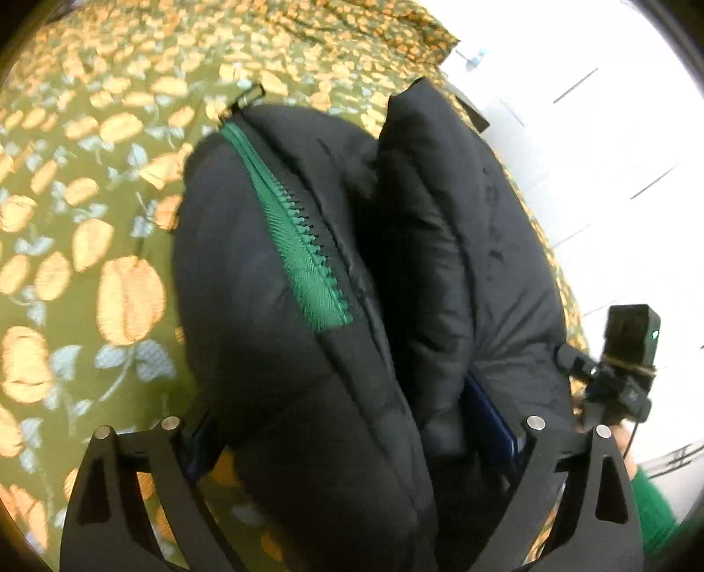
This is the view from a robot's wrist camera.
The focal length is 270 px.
Estimate depth: the surface at (495,149).
A: 137 centimeters B: 279 centimeters
Answer: A: 137 centimeters
More than 64 centimeters between the camera and the surface at (545,153)?
A: Yes B: No
Answer: A: Yes
Check if the surface at (233,251) is closer to camera than the surface at (155,186).
A: Yes B: No
Answer: A: Yes
What distance separates the surface at (439,423) from the camera?
A: 2 centimeters B: 4 centimeters C: 8 centimeters D: 16 centimeters
Answer: C: 8 centimeters
how far is the surface at (545,153) from the surface at (155,186) in real life
A: 169 centimeters B: 371 centimeters C: 77 centimeters D: 815 centimeters
Answer: A: 169 centimeters
Estimate the real-world distance between the surface at (137,149) and the surface at (439,423).
A: 12 centimeters B: 20 centimeters C: 7 centimeters D: 32 centimeters
Answer: D: 32 centimeters
Looking at this photo, is the surface at (137,149) farther from the camera than the surface at (542,181)?
A: No B: Yes
Answer: A: No
